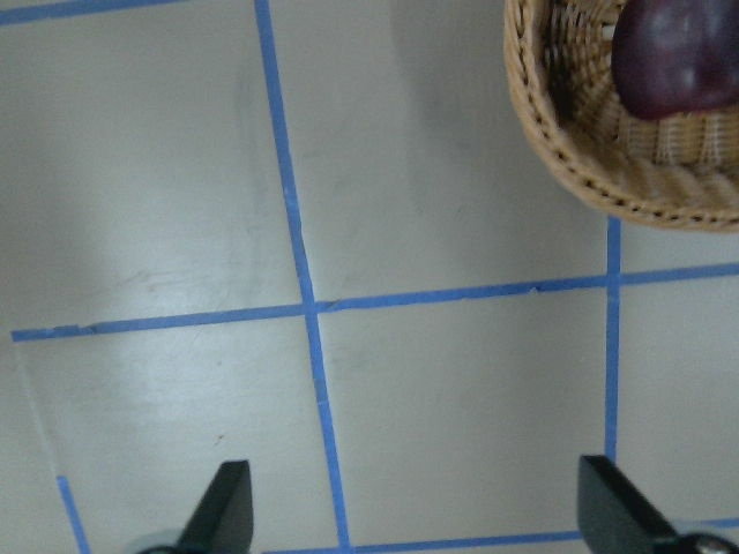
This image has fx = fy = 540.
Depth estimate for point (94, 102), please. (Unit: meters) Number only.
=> 0.386
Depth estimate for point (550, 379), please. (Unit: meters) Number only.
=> 0.437
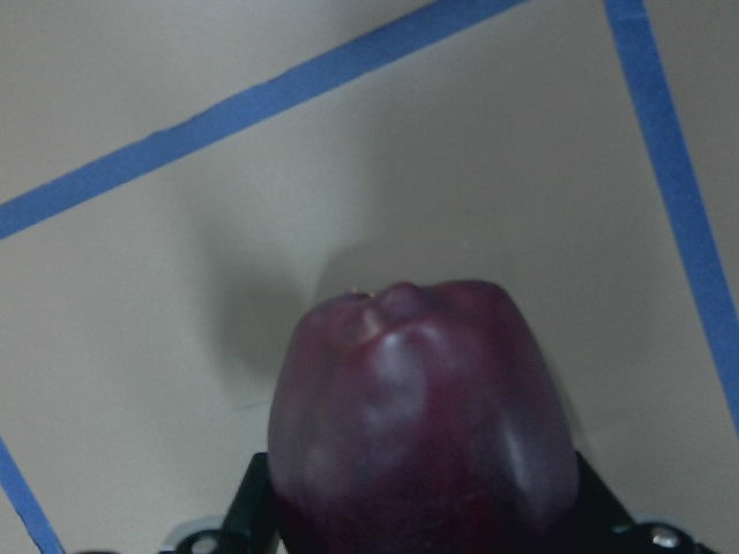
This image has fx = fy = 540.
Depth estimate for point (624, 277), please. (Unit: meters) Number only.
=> 0.157
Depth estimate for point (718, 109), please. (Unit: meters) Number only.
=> 0.146
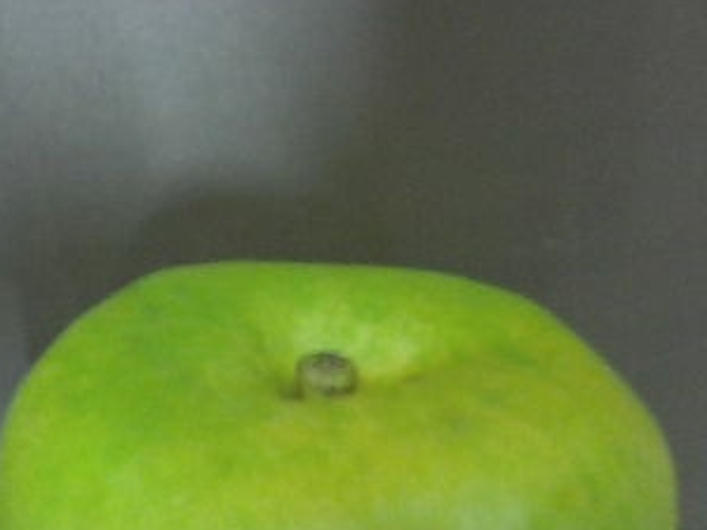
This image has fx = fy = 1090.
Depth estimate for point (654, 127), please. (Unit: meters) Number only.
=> 0.160
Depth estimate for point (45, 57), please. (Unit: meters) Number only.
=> 0.149
